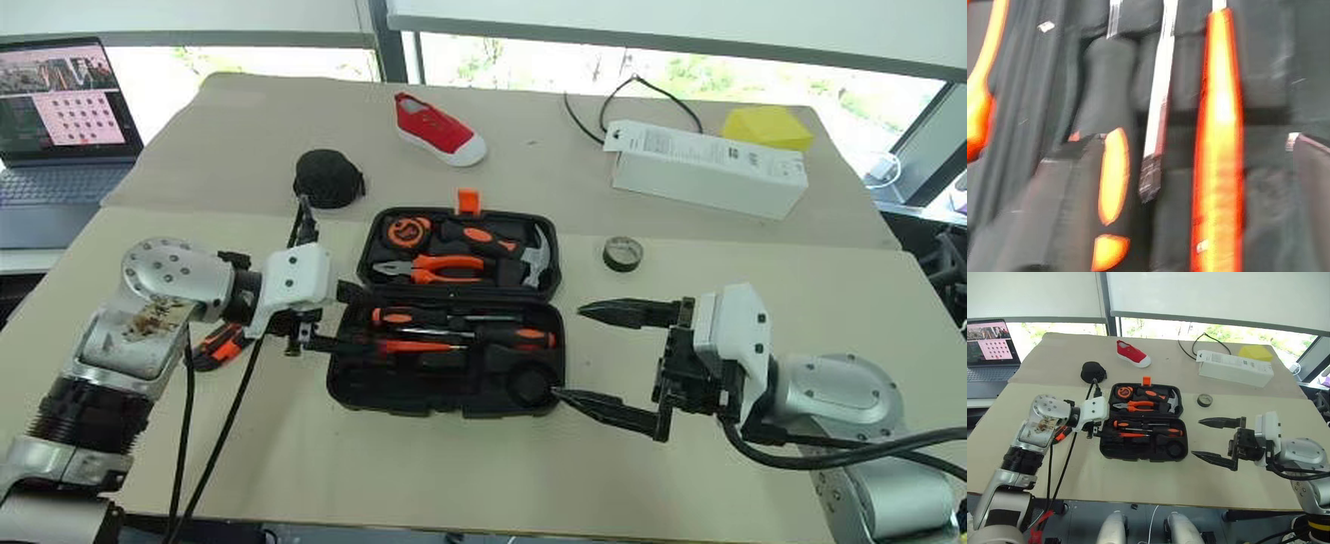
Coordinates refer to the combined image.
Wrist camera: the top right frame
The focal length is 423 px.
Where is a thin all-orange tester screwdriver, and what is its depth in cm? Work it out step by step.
Pixel: (1215, 167)
Edge pixels: (1194, 167), (1243, 168)
Size in pixels = sqrt((1243 - 1194)^2 + (168 - 167)^2) = 49 px
Real size ≈ 1.6 cm
Depth = focal length * real size / size in pixels = 423 * 1.6 / 49 = 13.8 cm
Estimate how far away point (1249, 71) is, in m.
0.14
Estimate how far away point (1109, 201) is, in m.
0.13
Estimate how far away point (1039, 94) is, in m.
0.15
